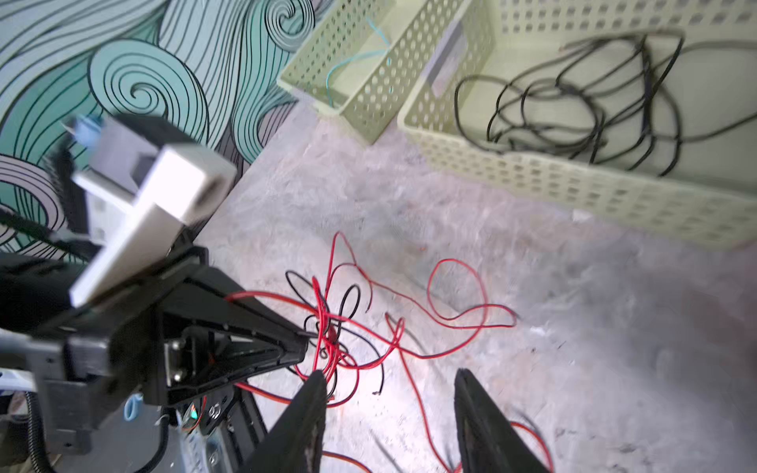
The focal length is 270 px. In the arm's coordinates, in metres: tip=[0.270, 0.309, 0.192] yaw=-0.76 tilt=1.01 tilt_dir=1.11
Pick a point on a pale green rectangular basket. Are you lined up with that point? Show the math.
Pale green rectangular basket: pixel (698, 204)
Spot straight below the gripper: (473, 385)
Offset right in the picture ~ 0.165 m
Offset up in the picture ~ 0.098 m
Picture right, in the arm's axes = (cos(yaw), sin(yaw)) = (cos(-0.76), sin(-0.76)) = (0.725, -0.689)
Picture up, in the arm's axes = (-sin(yaw), cos(yaw)) = (0.689, 0.725)
Move = offset right * picture right + offset up * picture up = 0.165 * (0.725, -0.689) + 0.098 * (0.689, 0.725) = (0.187, -0.043) m
Target = tip + move = (0.270, 0.309) + (0.187, -0.043) = (0.457, 0.266) m
Length of the move = sqrt(0.187**2 + (-0.043)**2) = 0.192 m
Lined up (within 0.02 m)? 0.192 >= 0.02, so no
